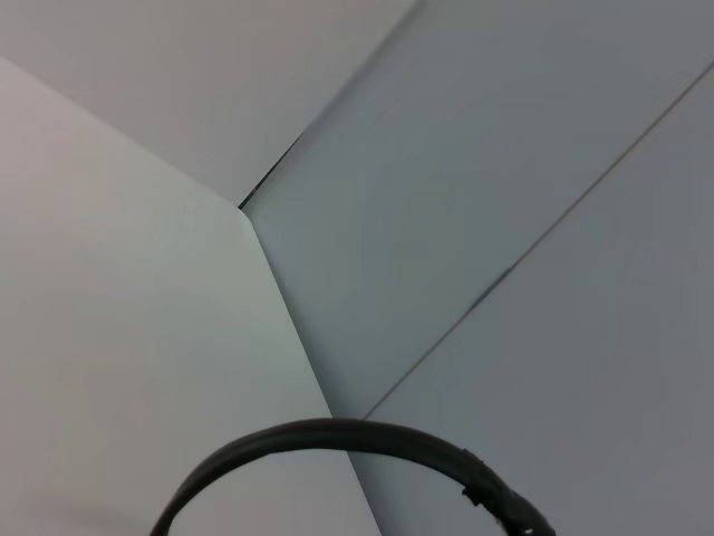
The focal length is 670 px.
Tell me if the spot at (x=644, y=211) is farther away than the spot at (x=621, y=488).
Answer:
Yes.
How much larger is the depth of the spot at (x=314, y=343) than that of the spot at (x=27, y=399)?
Answer:
The gap is 0.325 metres.
How far away from the viewer does the spot at (x=146, y=362) sit?
Answer:
I'd say 0.459 metres.
Could you estimate how far the spot at (x=214, y=239) is from the camera?
Answer:
Roughly 0.730 metres from the viewpoint.
